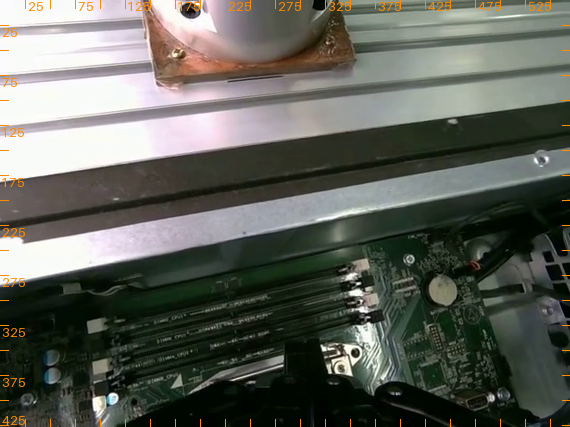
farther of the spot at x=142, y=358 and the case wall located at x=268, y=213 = The spot at x=142, y=358
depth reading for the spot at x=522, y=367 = 9.5 inches
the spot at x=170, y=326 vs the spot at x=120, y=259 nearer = The spot at x=120, y=259
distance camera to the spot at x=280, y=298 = 8.3 inches
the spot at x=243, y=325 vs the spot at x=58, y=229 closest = The spot at x=58, y=229
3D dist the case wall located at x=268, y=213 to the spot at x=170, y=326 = 6.1 inches
